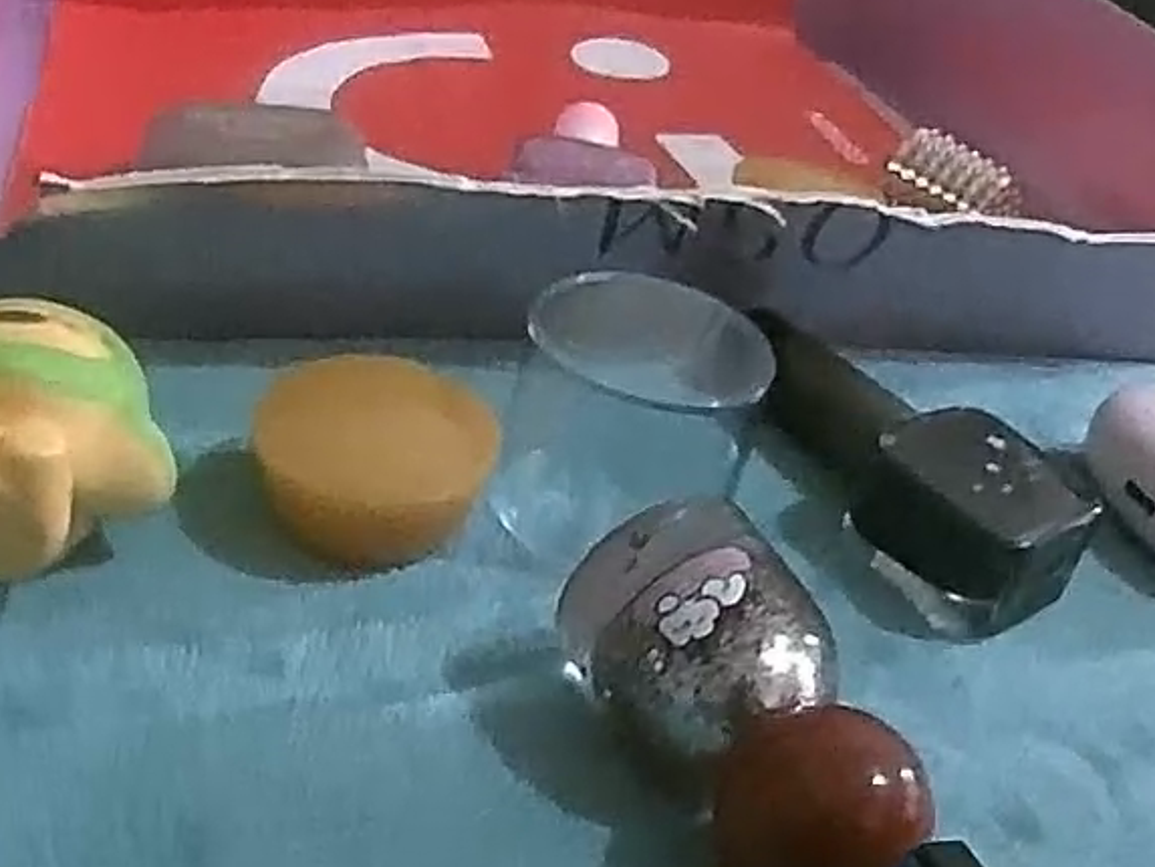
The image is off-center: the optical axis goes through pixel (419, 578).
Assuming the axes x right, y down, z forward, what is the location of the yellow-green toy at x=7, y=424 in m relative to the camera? [-0.053, -0.012, 0.156]
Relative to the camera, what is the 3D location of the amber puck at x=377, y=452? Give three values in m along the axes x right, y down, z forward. [-0.005, -0.009, 0.181]
